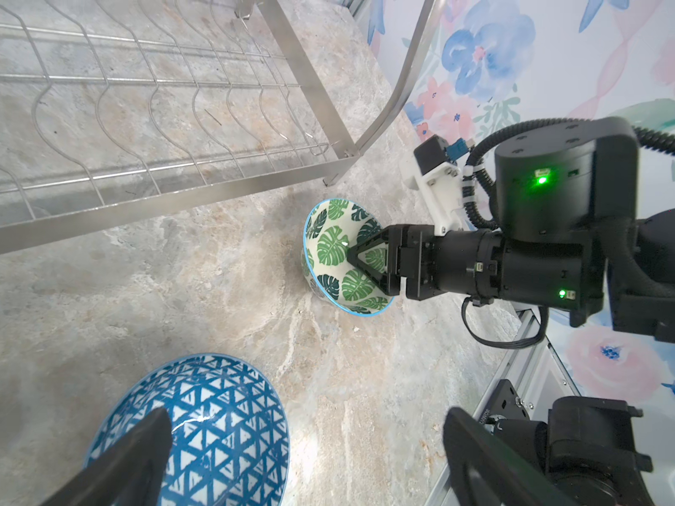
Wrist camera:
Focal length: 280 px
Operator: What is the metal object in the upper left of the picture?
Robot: It is a silver metal wire rack that looks like a dish rack.
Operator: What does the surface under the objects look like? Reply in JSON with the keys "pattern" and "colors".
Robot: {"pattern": "marbled, stone-like", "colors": ["beige", "grey"]}
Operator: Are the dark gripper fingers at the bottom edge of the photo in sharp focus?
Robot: No, they look blurry compared with the rest of the scene.
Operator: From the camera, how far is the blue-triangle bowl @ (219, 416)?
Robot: The image puts the blue-triangle bowl @ (219, 416) at a depth of 20.9 centimetres.
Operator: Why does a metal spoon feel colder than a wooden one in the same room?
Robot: Metal conducts heat away from your hand faster than wood does, so it feels colder even at the same temperature.
